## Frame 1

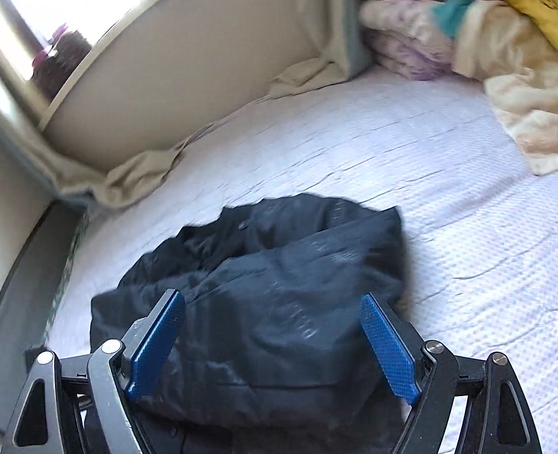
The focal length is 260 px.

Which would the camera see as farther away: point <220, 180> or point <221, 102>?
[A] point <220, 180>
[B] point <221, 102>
[B]
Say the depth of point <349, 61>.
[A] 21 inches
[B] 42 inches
[A]
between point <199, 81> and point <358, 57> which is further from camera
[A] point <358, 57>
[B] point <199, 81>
[B]
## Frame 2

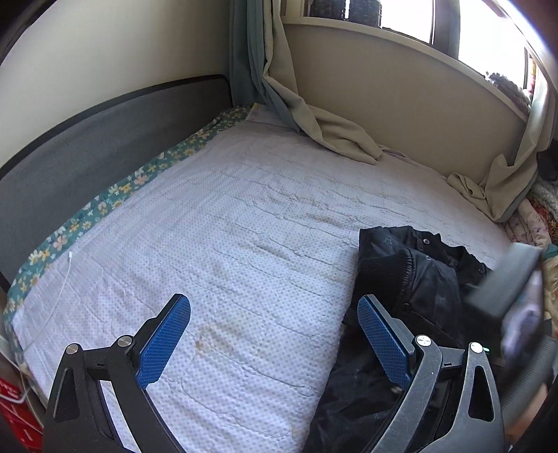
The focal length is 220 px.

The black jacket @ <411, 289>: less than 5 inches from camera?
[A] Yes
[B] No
[B]
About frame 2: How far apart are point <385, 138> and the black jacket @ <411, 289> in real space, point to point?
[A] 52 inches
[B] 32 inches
[B]
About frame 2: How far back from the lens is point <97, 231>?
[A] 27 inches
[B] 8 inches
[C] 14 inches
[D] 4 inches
[C]
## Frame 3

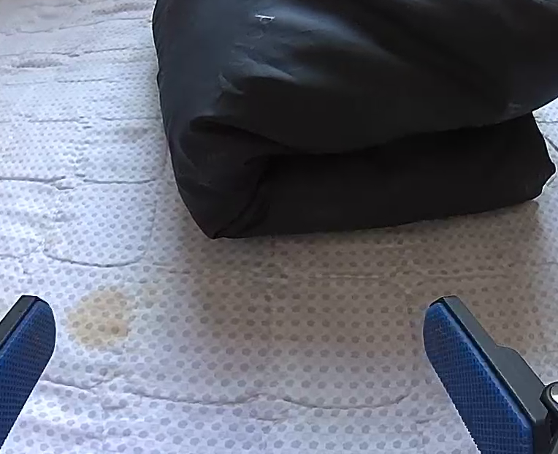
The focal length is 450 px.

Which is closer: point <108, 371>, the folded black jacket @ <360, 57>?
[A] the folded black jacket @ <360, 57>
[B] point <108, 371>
[A]
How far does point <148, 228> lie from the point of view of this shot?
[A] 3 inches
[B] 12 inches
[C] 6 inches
[B]
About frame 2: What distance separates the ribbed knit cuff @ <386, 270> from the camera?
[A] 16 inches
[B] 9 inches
[B]
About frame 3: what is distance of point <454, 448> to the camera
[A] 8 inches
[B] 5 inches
[A]
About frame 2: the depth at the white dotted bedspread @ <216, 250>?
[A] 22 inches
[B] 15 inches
[B]
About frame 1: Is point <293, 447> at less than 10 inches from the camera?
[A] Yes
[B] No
[A]
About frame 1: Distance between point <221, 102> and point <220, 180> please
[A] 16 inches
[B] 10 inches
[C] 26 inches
[A]
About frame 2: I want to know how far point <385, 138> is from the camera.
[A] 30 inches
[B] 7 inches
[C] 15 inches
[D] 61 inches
[A]
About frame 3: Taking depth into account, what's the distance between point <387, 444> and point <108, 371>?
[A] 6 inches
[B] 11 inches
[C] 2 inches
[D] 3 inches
[A]
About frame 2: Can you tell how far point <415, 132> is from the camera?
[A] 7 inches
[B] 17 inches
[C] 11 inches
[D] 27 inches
[D]
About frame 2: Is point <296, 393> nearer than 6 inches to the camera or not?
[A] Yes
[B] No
[B]
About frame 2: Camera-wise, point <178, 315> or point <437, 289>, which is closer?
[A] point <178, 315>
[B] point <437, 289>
[A]
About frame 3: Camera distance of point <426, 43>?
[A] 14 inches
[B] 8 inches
[B]
